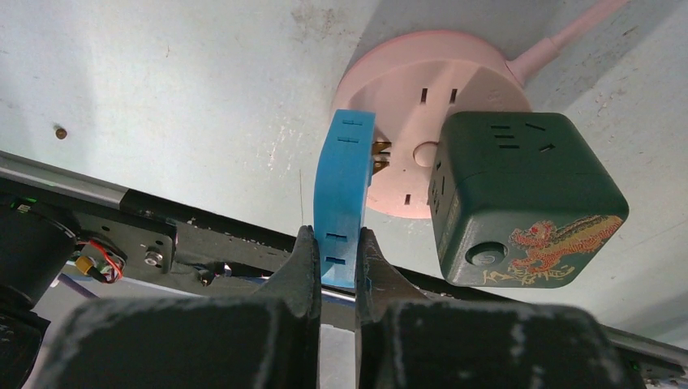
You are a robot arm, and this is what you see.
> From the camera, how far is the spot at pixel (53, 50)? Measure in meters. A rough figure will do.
~0.18 m
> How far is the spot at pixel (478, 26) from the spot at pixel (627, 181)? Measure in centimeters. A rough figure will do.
~15 cm
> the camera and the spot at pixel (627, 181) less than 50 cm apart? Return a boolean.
true
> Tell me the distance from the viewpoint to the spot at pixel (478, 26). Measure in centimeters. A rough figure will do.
~16 cm
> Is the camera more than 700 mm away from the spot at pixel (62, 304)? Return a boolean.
false
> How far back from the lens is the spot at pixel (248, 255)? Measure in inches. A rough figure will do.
~12 in
